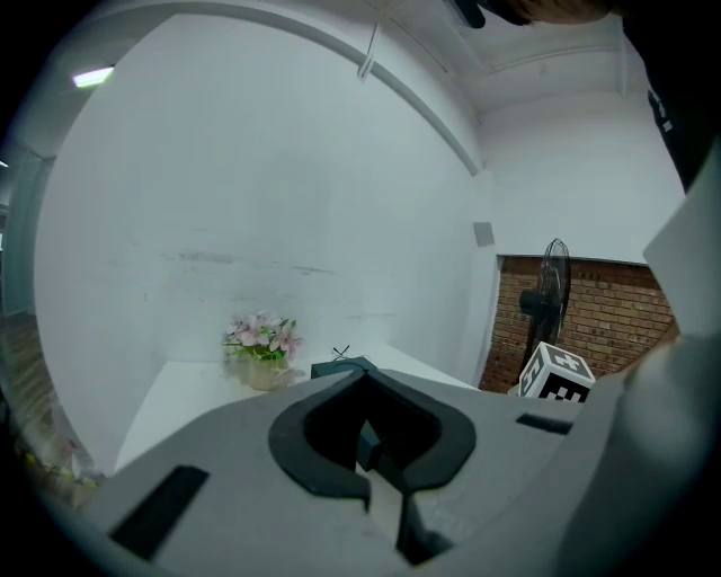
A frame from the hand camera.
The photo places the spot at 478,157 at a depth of one thousand one hundred eighty-seven millimetres.
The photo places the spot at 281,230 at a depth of four hundred sixty-six millimetres.
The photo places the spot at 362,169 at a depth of five hundred ninety-seven millimetres.
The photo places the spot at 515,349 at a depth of one thousand one hundred fifty-eight millimetres.
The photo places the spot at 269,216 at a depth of four hundred forty-two millimetres.
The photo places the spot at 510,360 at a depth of one thousand one hundred seventy-two millimetres.
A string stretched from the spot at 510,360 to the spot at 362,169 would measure one thousand eight hundred thirty-six millimetres.
